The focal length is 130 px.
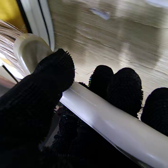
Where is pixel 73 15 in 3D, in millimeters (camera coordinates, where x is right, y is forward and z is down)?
(-9, 121, -63)

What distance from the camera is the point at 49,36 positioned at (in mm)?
144

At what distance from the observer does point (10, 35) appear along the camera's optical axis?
11.6cm

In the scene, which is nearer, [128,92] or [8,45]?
[128,92]

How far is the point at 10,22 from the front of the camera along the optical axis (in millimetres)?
105

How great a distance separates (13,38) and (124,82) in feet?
0.343

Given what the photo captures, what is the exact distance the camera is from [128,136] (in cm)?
7.8

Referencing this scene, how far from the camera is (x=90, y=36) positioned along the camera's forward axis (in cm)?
13.0

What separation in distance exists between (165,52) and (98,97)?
0.066m

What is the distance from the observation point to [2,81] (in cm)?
53.1

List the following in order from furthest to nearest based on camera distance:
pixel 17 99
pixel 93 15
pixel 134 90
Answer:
pixel 93 15
pixel 134 90
pixel 17 99

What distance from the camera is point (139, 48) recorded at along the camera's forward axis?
114 mm

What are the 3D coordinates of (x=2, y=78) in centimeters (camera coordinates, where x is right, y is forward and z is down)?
(-34.0, 53.3, -2.2)

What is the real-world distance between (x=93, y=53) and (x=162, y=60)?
69 mm

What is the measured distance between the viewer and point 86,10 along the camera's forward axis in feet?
0.362

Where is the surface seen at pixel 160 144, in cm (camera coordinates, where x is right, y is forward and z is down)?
(4.5, 7.4, 3.6)

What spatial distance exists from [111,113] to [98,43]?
0.076 metres

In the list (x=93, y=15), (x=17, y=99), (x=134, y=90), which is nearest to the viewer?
(x=17, y=99)

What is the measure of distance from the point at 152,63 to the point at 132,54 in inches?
0.77

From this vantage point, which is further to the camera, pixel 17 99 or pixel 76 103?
pixel 76 103

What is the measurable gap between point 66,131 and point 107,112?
0.049 metres

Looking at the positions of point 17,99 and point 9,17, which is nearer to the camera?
point 17,99

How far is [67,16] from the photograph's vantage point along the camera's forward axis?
12.5 centimetres
